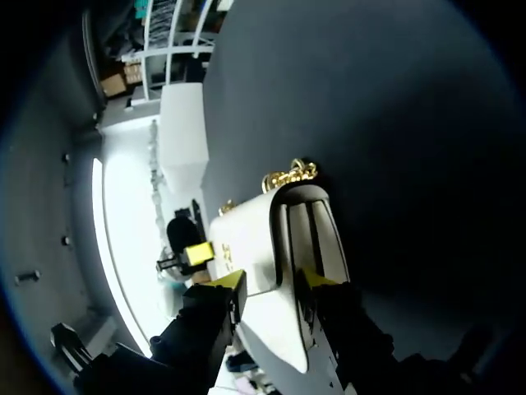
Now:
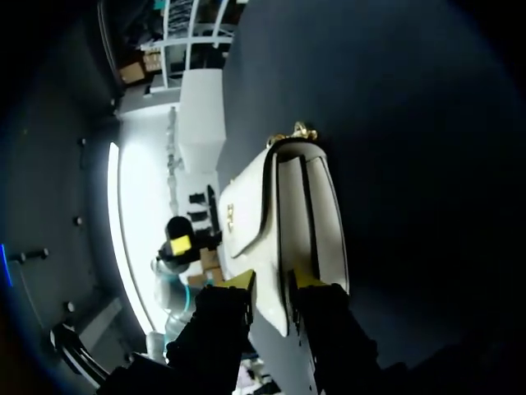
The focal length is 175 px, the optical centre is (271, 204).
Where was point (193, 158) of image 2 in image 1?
[177, 179]
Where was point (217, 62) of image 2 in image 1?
[197, 74]
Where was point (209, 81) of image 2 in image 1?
[189, 97]
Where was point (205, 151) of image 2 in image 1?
[189, 171]
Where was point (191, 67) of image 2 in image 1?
[172, 78]
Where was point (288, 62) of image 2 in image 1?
[279, 85]
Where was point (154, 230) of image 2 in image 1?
[141, 247]
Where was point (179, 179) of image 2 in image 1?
[163, 195]
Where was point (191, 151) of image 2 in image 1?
[175, 172]
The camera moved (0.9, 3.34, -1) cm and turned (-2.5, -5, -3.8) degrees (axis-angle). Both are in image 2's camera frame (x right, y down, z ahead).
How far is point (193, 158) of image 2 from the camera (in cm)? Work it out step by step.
Match in image 1: (177, 179)
Lens distortion: too large to triangulate
Depth by eye ≈ 57.2 cm
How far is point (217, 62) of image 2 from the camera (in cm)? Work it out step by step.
Match in image 1: (197, 74)
Lens distortion: too large to triangulate
Depth by eye ≈ 136.8 cm
